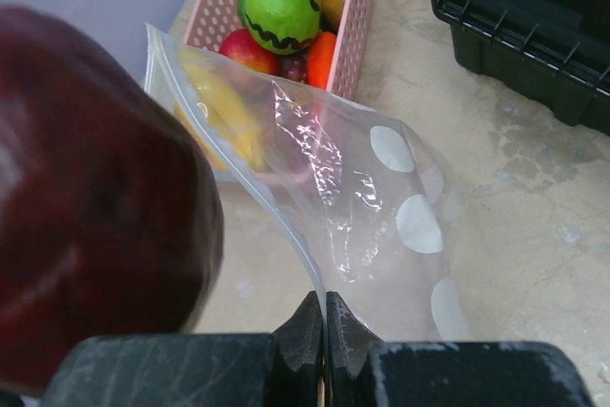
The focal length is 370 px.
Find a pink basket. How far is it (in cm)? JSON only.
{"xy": [214, 20], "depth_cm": 47.2}
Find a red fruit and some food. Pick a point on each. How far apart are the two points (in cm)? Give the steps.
Red fruit: pixel (95, 228), depth ≈ 7.0 cm
Food: pixel (282, 20), depth ≈ 36.7 cm
Gap across the image ≈ 19.2 cm
Depth gap = 36.7 − 7.0 = 29.7 cm
Straight-line distance = √(gap across the image² + depth gap²) = √(19.2² + 29.7²) = 35.4 cm
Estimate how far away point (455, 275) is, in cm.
34.2
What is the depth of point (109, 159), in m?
0.07
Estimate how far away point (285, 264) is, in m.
0.41
